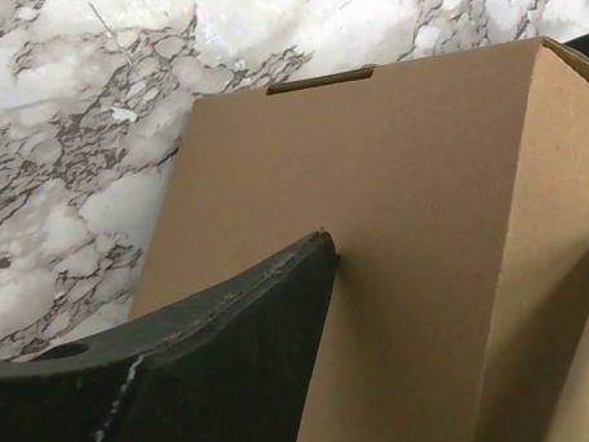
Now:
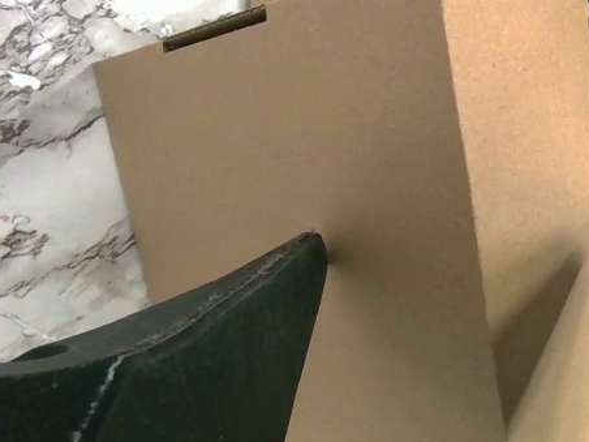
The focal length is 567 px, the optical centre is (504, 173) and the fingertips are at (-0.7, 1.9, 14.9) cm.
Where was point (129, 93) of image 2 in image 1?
[219, 126]
